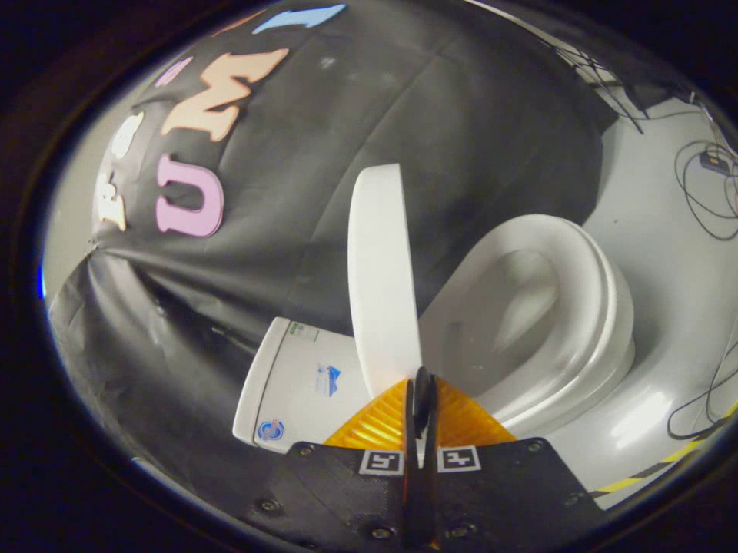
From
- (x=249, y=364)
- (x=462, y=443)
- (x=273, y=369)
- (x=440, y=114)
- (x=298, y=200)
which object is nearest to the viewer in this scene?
(x=462, y=443)

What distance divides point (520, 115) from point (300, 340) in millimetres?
802

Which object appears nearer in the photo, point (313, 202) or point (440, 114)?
point (440, 114)

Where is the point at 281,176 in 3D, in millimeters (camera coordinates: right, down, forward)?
(-246, -304, 602)

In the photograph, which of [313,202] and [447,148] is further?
[313,202]

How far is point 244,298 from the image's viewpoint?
2.718 ft

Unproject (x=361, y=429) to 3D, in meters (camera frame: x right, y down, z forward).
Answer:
(-0.007, 0.074, 0.089)

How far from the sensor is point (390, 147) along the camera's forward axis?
53.2 centimetres

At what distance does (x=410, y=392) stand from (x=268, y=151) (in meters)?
0.701

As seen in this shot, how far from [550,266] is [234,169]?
78.8 cm

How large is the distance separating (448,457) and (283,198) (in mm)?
710

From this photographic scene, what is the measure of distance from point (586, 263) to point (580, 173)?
59.5 centimetres

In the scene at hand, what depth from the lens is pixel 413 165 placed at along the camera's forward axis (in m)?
0.553

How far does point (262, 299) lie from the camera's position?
83.7 cm

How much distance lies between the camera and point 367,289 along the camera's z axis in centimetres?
13.9

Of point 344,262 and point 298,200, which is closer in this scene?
point 298,200

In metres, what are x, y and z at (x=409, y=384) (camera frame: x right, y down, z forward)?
(0.020, 0.067, 0.125)

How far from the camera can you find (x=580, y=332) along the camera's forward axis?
0.562ft

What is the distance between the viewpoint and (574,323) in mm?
182

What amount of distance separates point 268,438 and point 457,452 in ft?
1.198

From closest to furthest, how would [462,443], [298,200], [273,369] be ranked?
[462,443] → [273,369] → [298,200]

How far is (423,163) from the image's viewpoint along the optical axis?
0.545 meters

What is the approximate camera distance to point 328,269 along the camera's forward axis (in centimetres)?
76.2
